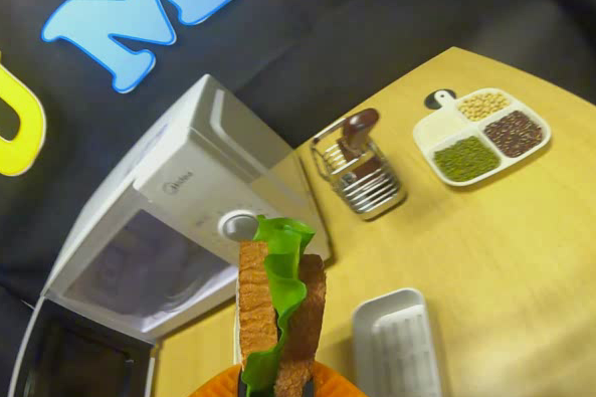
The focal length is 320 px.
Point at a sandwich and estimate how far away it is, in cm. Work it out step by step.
Location: (279, 271)
Opposite edges: (236, 325), (320, 328)
Size in the image = √((320 - 236)² + (328 - 325)²) = 84 px
Physical size ≈ 3.4 cm
Depth = focal length · physical size / size in the image = 320 · 3.4 / 84 = 13.0 cm
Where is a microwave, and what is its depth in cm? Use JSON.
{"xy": [208, 174], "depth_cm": 28.0}
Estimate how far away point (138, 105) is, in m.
0.565
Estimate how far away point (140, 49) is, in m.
0.494
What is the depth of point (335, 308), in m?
0.346
